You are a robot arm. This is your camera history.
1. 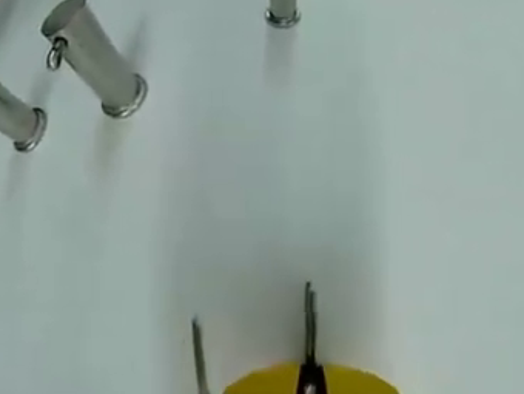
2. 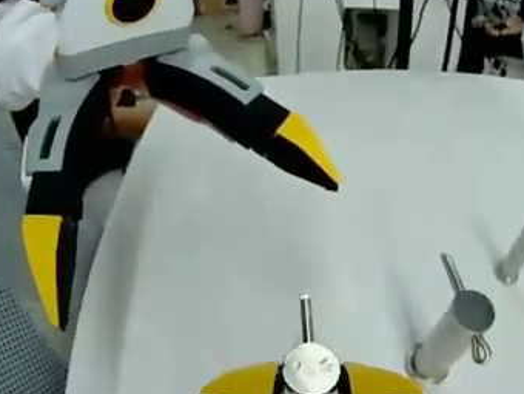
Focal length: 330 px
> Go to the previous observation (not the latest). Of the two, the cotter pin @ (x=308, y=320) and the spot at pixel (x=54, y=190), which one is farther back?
the spot at pixel (x=54, y=190)
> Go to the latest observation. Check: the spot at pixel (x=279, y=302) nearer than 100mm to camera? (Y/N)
N
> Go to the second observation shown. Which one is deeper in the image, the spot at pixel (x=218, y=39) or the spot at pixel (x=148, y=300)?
the spot at pixel (x=218, y=39)
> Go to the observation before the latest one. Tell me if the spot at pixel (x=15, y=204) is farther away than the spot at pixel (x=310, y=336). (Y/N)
Y
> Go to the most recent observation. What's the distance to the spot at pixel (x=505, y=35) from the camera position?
roughly 1504mm
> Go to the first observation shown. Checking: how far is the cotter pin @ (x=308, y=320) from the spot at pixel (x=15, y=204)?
roughly 163mm
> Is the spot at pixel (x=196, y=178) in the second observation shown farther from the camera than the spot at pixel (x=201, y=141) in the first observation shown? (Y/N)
Y
